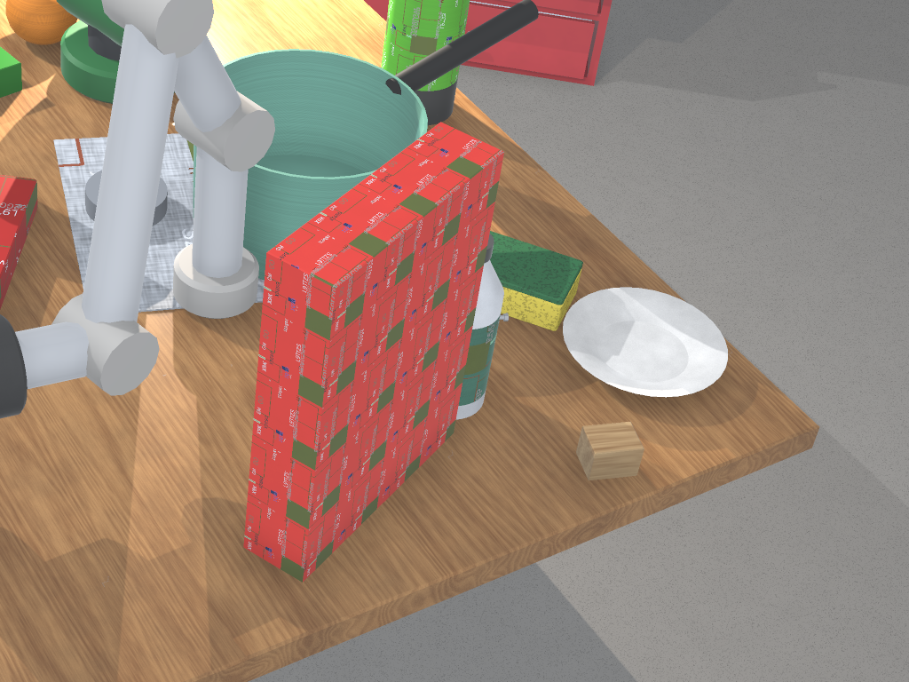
### Is the box at <366, 344> or is the surface at <299, 220> the farther one from the camera?
the surface at <299, 220>

### please estimate depth for the block at <609, 450>
Round it.
~134cm

### distance from camera to the sponge at <534, 281>? Round it.
~148cm

